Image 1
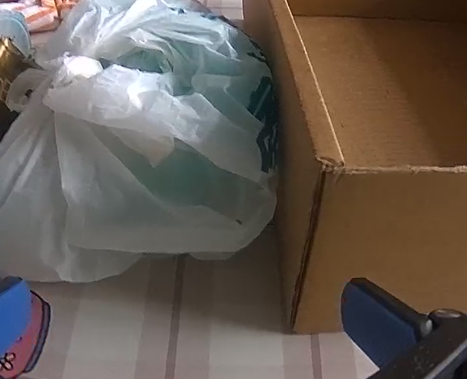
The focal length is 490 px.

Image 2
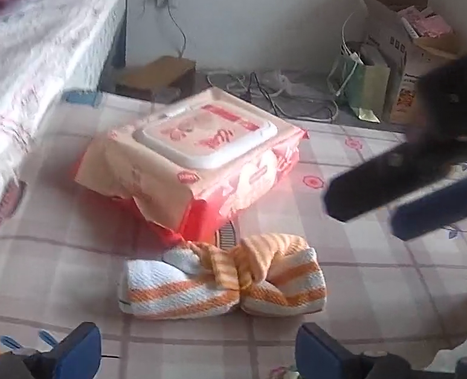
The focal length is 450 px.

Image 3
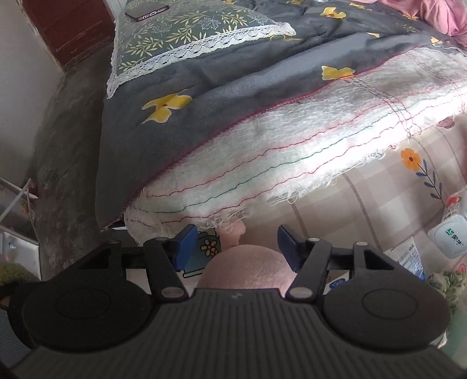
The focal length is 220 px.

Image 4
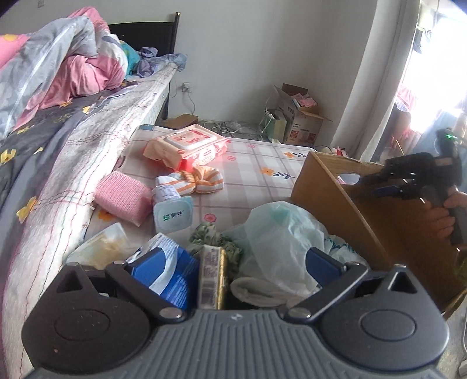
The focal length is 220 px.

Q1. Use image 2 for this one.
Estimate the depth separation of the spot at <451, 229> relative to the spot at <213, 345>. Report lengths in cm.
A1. 13.4 centimetres.

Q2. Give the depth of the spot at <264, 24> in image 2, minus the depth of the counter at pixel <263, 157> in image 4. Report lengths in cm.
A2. 121.9 centimetres.

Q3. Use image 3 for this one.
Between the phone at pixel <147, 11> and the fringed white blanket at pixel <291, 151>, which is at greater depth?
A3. The phone.

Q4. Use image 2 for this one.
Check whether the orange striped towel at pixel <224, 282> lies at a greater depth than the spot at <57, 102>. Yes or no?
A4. No.

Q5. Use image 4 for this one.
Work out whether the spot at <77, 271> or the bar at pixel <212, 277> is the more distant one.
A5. The bar at pixel <212, 277>.

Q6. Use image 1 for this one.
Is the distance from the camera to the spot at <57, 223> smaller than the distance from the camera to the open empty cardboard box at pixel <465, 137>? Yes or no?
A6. Yes.

